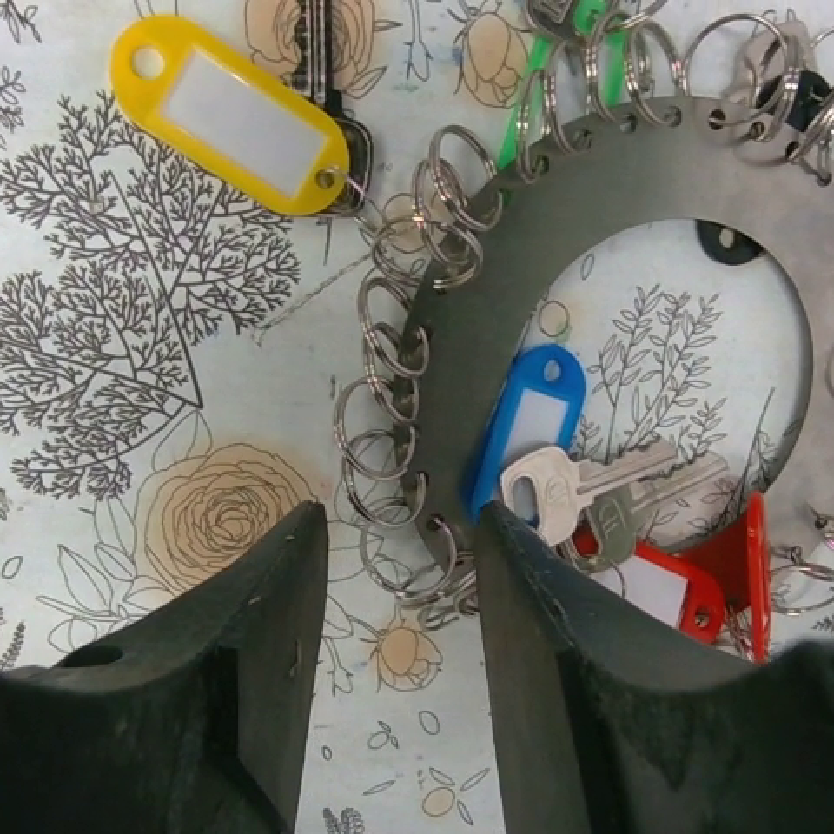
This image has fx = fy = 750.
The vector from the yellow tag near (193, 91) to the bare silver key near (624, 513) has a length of 13.8 cm.
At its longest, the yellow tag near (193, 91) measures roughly 4.8 cm.
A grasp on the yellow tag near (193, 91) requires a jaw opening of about 2.2 cm.
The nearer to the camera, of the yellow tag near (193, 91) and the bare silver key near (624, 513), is the yellow tag.
